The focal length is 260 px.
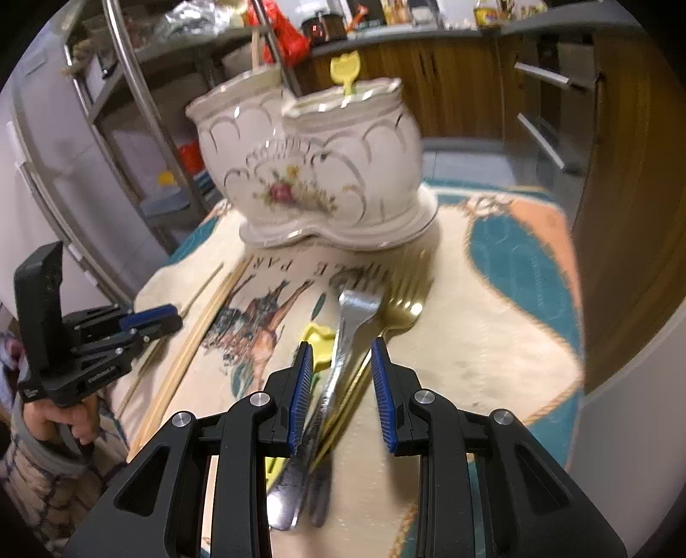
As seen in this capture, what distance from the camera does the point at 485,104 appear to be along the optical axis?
1.06 m

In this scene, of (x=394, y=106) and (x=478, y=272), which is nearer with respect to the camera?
(x=394, y=106)

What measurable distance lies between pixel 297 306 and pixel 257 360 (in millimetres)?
49

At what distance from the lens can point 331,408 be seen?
0.13 metres

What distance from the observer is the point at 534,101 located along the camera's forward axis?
1.803 feet

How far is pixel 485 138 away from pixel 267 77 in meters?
1.57

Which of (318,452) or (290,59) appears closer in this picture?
(318,452)

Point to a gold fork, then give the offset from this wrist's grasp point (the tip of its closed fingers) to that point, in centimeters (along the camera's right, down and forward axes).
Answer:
(401,311), offset (3.5, -1.9, 3.2)

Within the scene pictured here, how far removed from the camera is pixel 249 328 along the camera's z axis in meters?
0.18

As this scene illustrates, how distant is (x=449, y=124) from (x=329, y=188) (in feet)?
5.00

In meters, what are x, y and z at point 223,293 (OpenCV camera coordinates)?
(-0.107, 0.009, 0.219)

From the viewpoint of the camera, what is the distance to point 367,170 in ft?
0.46

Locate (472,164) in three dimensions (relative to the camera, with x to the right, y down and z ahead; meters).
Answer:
(0.720, -0.662, 1.240)

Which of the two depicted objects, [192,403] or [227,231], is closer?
[192,403]

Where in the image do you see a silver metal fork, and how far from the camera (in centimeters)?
[347, 344], 14.6 centimeters

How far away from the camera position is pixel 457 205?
217 mm

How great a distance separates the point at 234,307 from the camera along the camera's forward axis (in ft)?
0.67

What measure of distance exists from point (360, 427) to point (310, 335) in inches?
2.64

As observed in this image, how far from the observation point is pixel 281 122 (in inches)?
5.94
